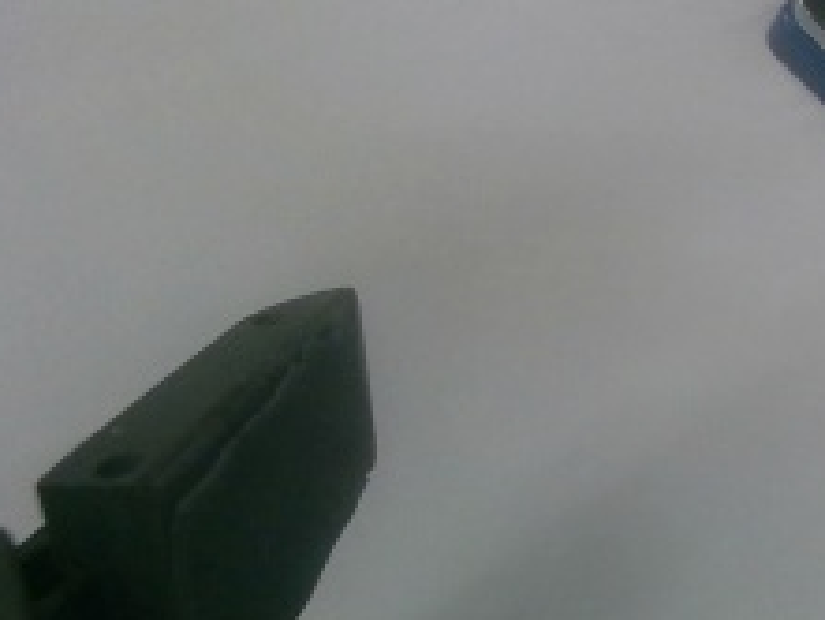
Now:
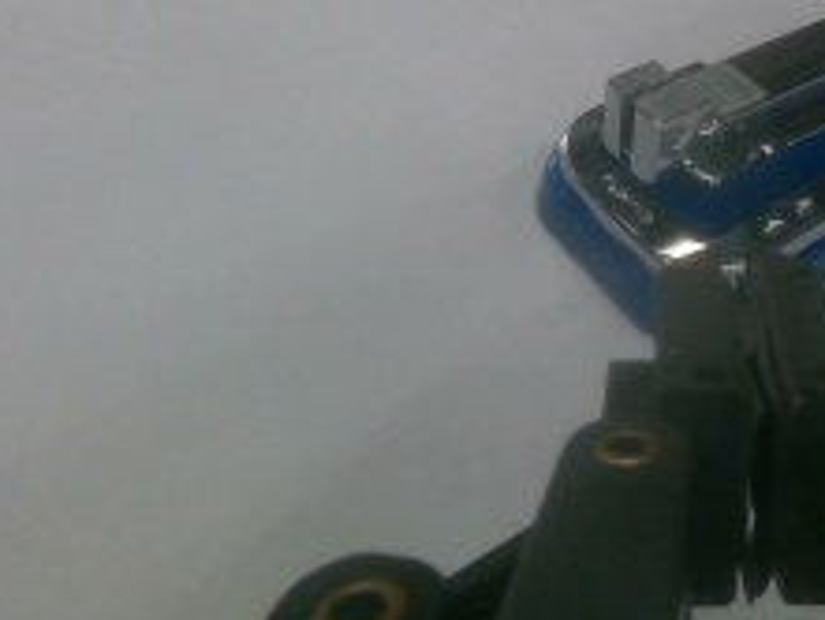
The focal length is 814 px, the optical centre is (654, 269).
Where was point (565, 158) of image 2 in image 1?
[800, 6]
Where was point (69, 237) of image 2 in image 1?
[445, 18]
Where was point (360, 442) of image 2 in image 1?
[659, 159]
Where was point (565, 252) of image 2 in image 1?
[788, 73]
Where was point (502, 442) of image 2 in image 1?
[753, 173]
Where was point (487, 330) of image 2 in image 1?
[737, 110]
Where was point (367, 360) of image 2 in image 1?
[658, 115]
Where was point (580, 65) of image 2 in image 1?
out of view
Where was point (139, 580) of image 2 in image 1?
[530, 209]
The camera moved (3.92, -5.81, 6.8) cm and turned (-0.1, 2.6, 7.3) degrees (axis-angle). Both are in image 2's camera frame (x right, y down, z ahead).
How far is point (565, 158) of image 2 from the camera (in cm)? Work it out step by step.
Match in image 1: (800, 6)
Lens distortion: small
Corrected for the turn = (800, 6) rotated by (0.1, -2.6, -7.3) degrees = (728, -8)
Disparity in y = -8 - 158 = -166 px
Pixels from centre = -8 - 269 = -277 px
Depth = (focal length · move down - pixels from centre · move ahead) / disparity = (814 · (-5.81) - (-277) · 6.8) / (-166) = (-4729.34 - (-1883.6)) / (-166) = -2845.74 / (-166) = 17.1 cm
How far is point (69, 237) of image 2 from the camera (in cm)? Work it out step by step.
Match in image 1: (445, 18)
Lens distortion: small
Corrected for the turn = (445, 18) rotated by (0.1, -2.6, -7.3) degrees = (374, 44)
Disparity in x = 374 - 69 = 305 px
Pixels from centre = 374 - 654 = -280 px
Depth = (focal length · move right - pixels from centre · move ahead) / disparity = (814 · 3.92 - (-280) · 6.8) / 305 = (3190.88 - (-1904)) / 305 = 5094.88 / 305 = 16.7 cm
